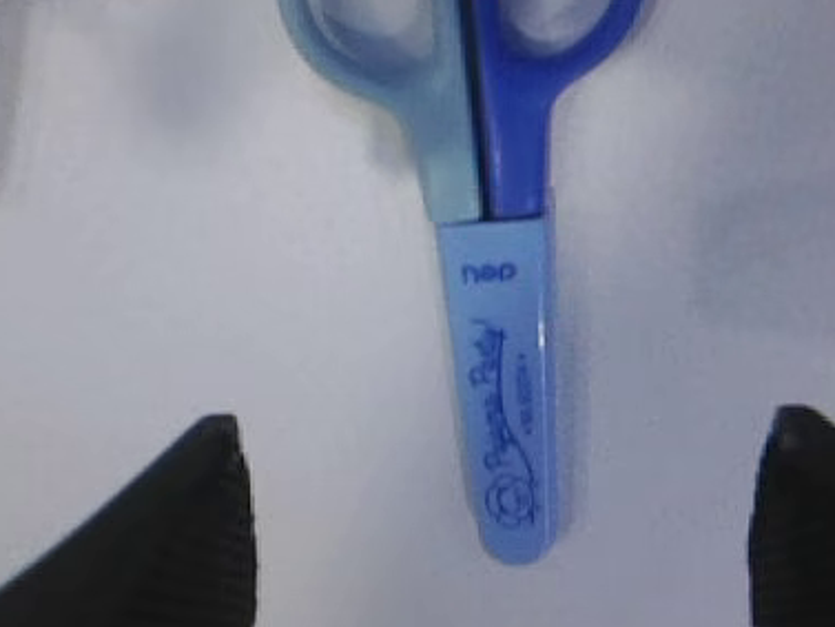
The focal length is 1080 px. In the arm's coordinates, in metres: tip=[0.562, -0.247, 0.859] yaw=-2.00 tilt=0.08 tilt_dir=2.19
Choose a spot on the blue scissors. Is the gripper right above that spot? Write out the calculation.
Blue scissors: at (481, 202)
Going straight down, the gripper lands at: (504, 208)
Gap right in the picture ≈ -0.004 m
Gap up in the picture ≈ 0.001 m
Picture right, in the arm's axes = (cos(yaw), sin(yaw)) = (cos(-2.00), sin(-2.00)) = (-0.416, -0.909)
Picture up, in the arm's axes = (-sin(yaw), cos(yaw)) = (0.909, -0.416)
Move = gap right · picture right + gap up · picture up = -0.004 · (-0.416, -0.909) + 0.001 · (0.909, -0.416) = (0.003, 0.003) m
Target = tip + move = (0.562, -0.247) + (0.003, 0.003) = (0.565, -0.244) m
Length of the move = √(0.003² + 0.003²) = 0.004 m
Lined up (within 0.02 m)? 0.004 < 0.02, so yes
